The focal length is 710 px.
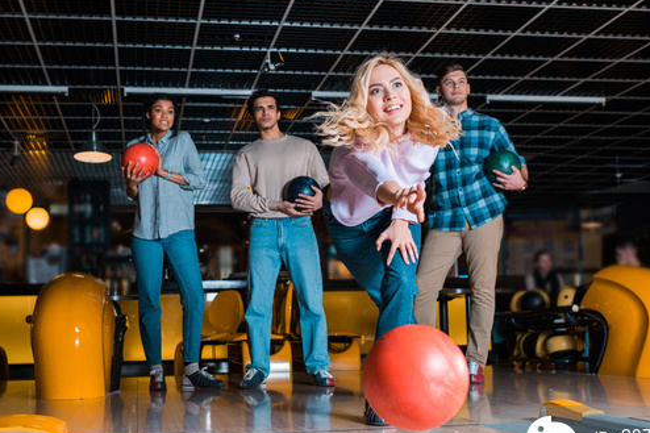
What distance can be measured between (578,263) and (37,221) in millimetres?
13562

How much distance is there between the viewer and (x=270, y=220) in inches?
126

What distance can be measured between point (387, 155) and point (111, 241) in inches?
528

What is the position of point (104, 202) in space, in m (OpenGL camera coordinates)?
(-4.39, 0.29, -14.00)

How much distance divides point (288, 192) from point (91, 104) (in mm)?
6653

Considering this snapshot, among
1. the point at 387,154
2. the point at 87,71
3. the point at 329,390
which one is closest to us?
the point at 387,154

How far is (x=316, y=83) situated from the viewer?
8313 mm

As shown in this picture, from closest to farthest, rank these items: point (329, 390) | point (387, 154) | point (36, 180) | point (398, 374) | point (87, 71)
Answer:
point (398, 374) < point (387, 154) < point (329, 390) < point (87, 71) < point (36, 180)

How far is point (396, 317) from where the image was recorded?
7.43 feet

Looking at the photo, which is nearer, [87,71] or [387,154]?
[387,154]

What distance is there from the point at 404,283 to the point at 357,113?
0.57m

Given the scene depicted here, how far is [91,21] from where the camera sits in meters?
6.39

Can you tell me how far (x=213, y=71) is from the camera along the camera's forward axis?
25.8 feet

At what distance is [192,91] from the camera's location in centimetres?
827

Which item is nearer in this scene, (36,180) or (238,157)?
(238,157)

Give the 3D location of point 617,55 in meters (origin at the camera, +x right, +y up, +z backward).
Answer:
(3.13, 1.71, -7.86)

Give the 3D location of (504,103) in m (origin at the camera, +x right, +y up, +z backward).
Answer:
(2.30, 1.45, -9.33)

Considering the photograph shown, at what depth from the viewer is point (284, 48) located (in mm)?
7324

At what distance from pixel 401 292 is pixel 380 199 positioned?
1.12 ft

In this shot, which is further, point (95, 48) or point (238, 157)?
point (95, 48)

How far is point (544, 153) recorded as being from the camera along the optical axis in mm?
12424

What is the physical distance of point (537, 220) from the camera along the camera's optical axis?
1852cm

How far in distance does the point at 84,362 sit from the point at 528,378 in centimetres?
213
